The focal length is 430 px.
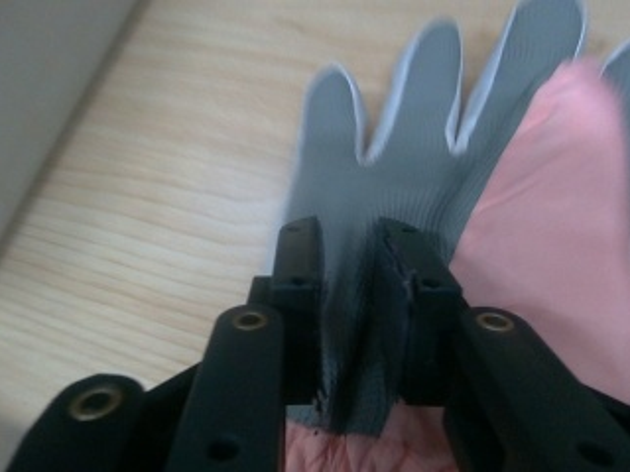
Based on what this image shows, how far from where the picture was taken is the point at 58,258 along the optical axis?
0.18 metres

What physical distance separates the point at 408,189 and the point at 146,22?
195 millimetres

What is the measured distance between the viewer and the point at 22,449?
0.05 metres

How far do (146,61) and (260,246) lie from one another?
0.13 m

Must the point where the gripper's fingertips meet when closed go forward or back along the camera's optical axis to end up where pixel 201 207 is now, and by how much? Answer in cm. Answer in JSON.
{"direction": "forward", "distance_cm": 6.0}

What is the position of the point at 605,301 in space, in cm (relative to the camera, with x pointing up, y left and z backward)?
(-1.4, -6.4, -9.5)

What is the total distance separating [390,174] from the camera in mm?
115

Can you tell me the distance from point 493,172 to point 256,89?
12.1 centimetres

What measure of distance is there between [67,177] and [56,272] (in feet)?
0.15

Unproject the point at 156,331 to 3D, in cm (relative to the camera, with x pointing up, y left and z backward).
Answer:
(-3.5, 5.8, -15.4)

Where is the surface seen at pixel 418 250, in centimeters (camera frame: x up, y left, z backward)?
(-0.3, -2.1, -8.7)

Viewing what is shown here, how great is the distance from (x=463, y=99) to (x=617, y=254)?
0.293 ft

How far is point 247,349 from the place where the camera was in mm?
63

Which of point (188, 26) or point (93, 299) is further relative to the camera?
point (188, 26)

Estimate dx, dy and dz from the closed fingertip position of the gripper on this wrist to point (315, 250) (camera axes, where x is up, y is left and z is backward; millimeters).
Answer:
(3, 6, 24)

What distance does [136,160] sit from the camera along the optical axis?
0.19m

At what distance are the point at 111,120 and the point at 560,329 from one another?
0.662ft

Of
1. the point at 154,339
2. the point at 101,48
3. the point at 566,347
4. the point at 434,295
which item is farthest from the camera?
the point at 101,48

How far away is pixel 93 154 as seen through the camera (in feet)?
0.65

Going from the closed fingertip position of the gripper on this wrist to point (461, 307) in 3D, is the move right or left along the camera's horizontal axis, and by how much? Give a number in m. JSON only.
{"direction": "right", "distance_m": 0.020}

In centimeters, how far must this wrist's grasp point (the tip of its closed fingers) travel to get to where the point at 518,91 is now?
7.6

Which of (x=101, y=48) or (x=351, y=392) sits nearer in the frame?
(x=351, y=392)

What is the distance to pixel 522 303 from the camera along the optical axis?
0.321ft

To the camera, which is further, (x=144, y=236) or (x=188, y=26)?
(x=188, y=26)

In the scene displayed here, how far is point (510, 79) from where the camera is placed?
13.5 cm

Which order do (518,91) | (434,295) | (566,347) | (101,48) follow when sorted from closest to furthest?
(434,295) < (566,347) < (518,91) < (101,48)

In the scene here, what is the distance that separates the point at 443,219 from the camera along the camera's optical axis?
0.361 feet
